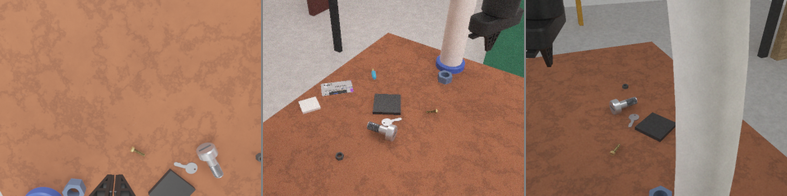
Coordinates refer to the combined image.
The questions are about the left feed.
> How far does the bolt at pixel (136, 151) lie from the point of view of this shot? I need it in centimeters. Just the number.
37.1
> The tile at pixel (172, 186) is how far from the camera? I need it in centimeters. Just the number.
38.8
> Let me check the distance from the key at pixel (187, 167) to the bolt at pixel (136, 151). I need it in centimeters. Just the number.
11.5
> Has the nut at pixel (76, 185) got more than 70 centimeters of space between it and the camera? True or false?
false
